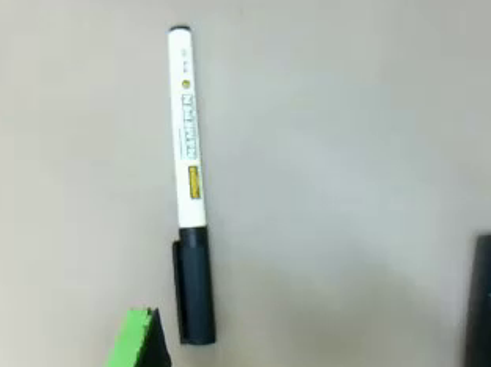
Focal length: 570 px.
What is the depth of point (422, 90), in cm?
25.7
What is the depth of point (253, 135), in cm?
24.7
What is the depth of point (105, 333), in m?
0.232
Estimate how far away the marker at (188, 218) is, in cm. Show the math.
Physical size ≈ 13.6 cm
Edges: (173, 29), (198, 344)
Size in pixels = √((198 − 173)² + (344 − 29)²) = 316 px
Depth = focal length × physical size ÷ size in pixels = 570 × 13.6 ÷ 316 = 24.5 cm
